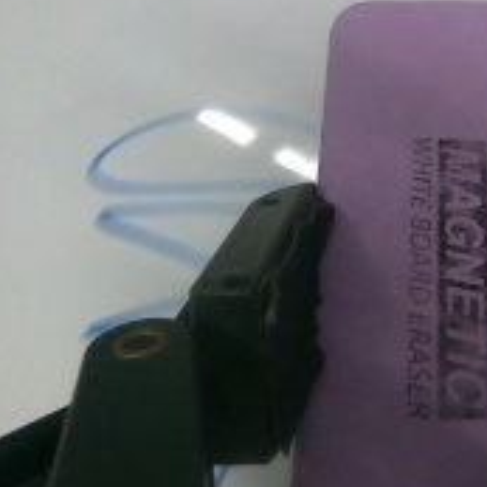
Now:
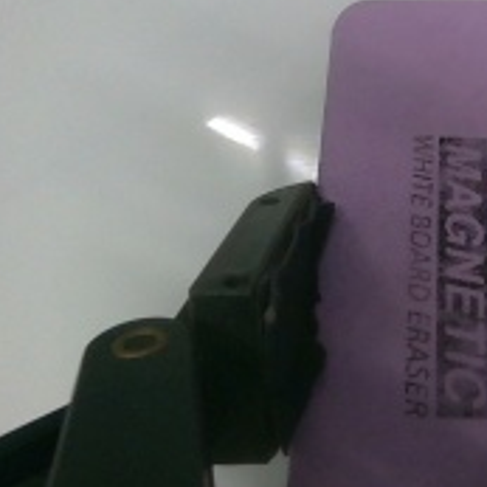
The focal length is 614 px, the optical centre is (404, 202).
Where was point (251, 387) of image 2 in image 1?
on the gripper
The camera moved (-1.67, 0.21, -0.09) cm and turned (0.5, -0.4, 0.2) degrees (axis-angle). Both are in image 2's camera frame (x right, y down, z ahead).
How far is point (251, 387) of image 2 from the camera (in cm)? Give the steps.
Same point in image 1: it moves with the camera, so can't triangulate
Depth ~ 6.9 cm
